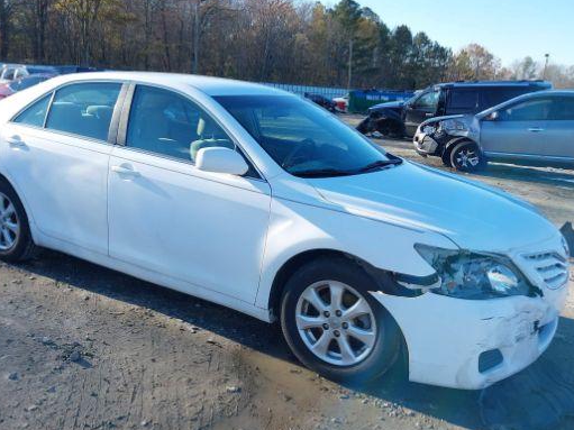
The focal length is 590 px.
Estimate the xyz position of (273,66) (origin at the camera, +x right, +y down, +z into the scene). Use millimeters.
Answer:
(-1602, -17169, 68569)

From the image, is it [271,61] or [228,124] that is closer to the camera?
[228,124]

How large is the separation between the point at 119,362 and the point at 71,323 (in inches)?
26.4

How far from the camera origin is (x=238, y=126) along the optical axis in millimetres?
3812

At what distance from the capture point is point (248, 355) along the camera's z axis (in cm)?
373

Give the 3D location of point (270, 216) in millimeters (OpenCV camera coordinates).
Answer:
(-102, 7, 3490)

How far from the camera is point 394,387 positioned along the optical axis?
347 centimetres

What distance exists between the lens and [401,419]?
10.4ft

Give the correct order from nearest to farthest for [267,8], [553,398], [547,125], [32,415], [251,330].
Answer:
[32,415] → [553,398] → [251,330] → [547,125] → [267,8]

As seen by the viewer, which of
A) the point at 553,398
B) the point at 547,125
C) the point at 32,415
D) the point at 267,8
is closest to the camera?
the point at 32,415

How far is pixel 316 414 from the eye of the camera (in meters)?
3.13

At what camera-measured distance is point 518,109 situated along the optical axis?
1227cm

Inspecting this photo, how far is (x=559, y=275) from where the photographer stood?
3.55 metres

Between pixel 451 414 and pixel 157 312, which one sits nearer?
pixel 451 414

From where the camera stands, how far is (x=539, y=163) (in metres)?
12.1

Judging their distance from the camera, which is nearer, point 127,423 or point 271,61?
point 127,423

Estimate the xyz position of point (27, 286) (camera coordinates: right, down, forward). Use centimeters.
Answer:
(-206, 57, 455)

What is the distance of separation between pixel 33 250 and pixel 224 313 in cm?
180

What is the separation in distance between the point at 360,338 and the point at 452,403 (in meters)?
0.66

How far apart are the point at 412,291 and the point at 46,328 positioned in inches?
96.0

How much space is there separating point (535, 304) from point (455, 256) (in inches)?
21.5

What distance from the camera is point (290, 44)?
6977 centimetres

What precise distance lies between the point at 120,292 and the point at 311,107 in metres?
2.13
